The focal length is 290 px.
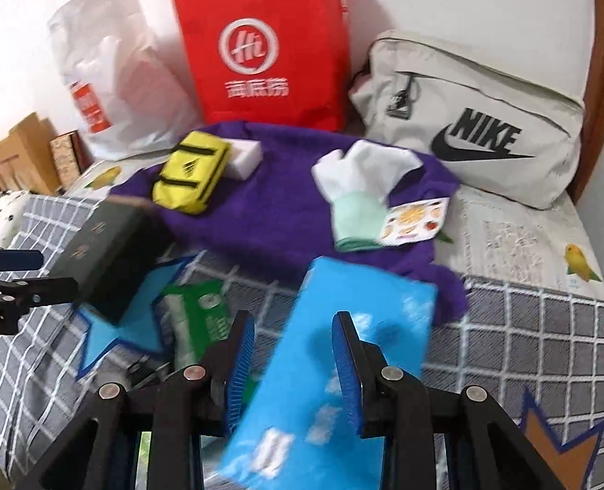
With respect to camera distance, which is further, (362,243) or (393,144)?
(393,144)

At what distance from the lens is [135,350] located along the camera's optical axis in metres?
0.21

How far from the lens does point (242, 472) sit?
110mm

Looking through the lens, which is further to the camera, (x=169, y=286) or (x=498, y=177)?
(x=498, y=177)

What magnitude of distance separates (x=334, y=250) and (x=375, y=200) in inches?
2.88

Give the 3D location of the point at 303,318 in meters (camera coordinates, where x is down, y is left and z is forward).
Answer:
(0.045, -0.001, 0.170)

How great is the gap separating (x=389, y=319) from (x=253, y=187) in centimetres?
23.9

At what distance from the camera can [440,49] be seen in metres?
0.26

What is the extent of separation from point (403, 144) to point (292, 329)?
277 millimetres

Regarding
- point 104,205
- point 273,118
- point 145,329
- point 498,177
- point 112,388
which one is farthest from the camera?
point 273,118

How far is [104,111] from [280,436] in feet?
1.59

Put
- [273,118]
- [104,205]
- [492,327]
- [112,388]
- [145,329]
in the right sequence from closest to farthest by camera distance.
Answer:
[112,388]
[492,327]
[145,329]
[104,205]
[273,118]

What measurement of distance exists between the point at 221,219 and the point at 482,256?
0.28m

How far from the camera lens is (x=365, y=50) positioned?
38.4 centimetres

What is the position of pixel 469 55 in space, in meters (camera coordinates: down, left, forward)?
(-0.236, -0.211, 0.251)

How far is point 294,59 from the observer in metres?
0.31

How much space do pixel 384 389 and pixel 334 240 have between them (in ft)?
0.67

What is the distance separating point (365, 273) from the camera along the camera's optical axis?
184mm

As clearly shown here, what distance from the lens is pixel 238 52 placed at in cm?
32.2

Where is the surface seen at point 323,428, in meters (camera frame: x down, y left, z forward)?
(0.093, -0.011, 0.123)

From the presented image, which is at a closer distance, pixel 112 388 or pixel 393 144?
pixel 112 388

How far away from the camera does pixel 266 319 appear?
9.13 inches

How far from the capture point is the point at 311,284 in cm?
18.6
